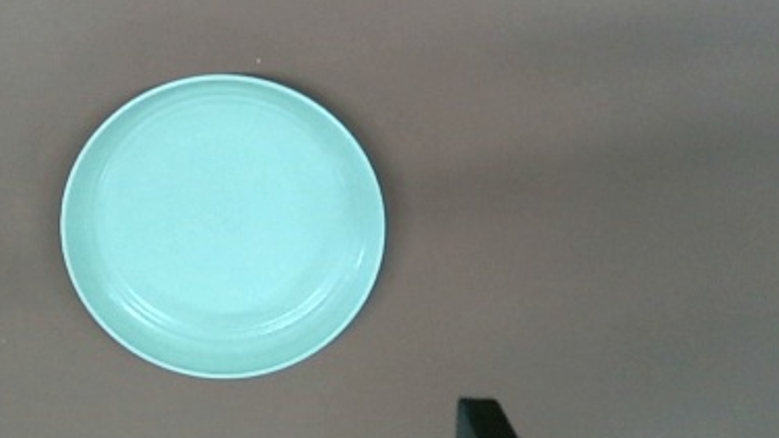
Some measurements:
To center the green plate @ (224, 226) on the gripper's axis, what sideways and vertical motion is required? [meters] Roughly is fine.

0.02 to the left, 0.04 down

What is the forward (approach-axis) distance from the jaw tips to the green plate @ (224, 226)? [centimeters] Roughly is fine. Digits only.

34

